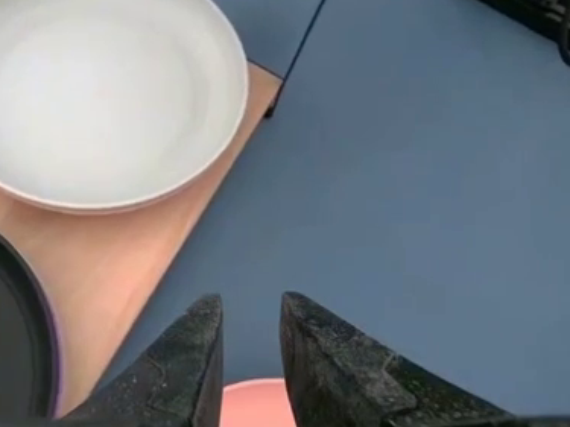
Query: The whitish plate at column 87, row 79 is it farther from camera than the blue mat at column 468, row 184?
Result: no
Query: Pixel column 90, row 328 is it farther from camera than pixel column 342, row 420?
Result: yes
Query: Pixel column 25, row 34 is it farther from camera than pixel column 540, row 283?
Result: no
Query: The shelf at column 163, row 253 is it farther from camera than pixel column 455, row 249?
Result: no
Query: Pixel column 195, row 379 is it farther from camera than pixel column 247, row 265?
Result: no
Query: What distance is there between the shelf at column 163, row 253 and pixel column 342, row 420 in mm?
Result: 250 millimeters
Query: what's the real distance the blue mat at column 468, row 184 to pixel column 540, row 283
(in mm)
Result: 100 millimeters
Query: Calculate the distance from pixel column 90, row 328 to pixel column 195, row 379. (in mm)
Result: 237 millimeters
